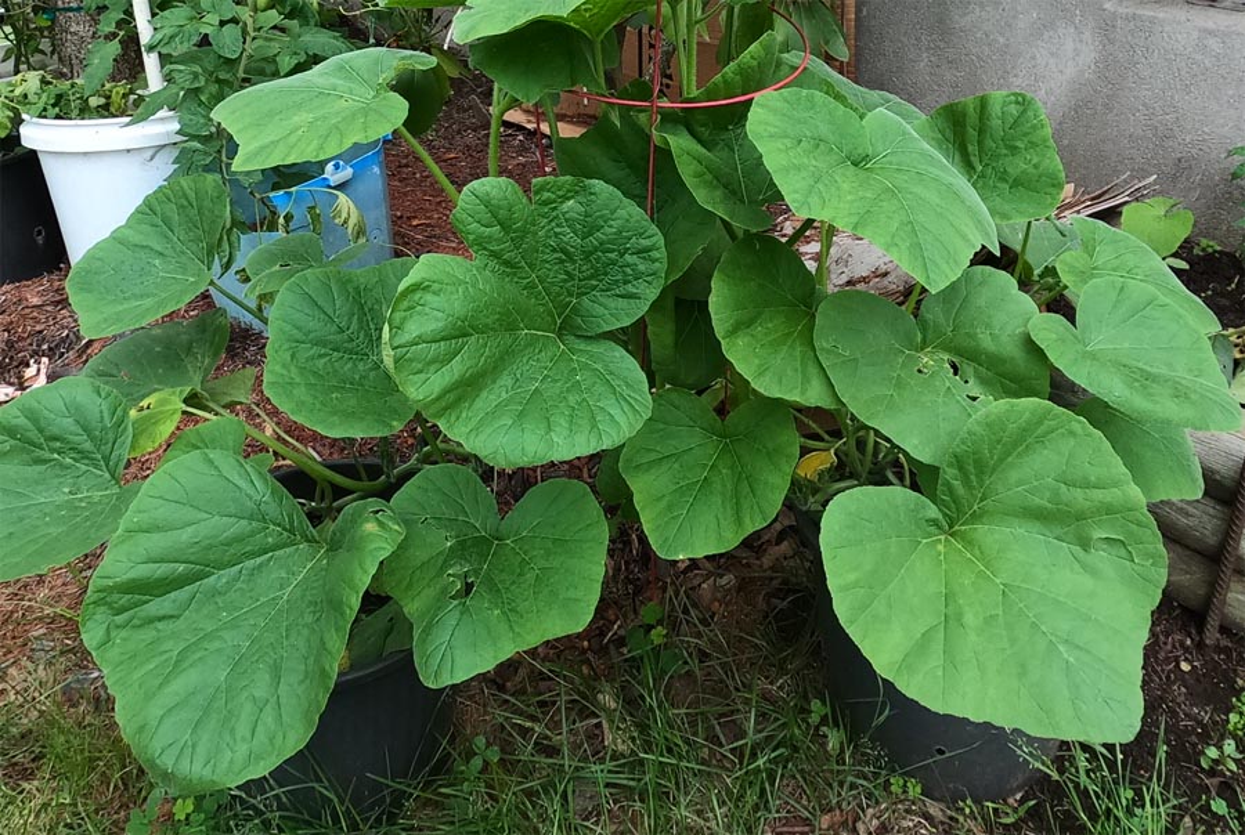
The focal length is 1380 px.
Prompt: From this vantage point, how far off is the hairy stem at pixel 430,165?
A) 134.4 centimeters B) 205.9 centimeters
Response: A) 134.4 centimeters

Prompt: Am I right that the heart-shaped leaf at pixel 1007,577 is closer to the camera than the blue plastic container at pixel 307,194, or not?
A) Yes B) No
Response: A) Yes

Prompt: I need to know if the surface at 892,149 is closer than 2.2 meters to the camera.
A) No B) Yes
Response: B) Yes

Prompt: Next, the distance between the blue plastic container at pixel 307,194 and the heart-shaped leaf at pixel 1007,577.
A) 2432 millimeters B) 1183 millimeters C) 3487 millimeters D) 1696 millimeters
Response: B) 1183 millimeters

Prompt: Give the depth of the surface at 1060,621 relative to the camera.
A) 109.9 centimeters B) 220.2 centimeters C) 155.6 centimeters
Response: A) 109.9 centimeters

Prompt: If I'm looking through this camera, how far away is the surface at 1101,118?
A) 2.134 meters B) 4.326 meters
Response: A) 2.134 meters

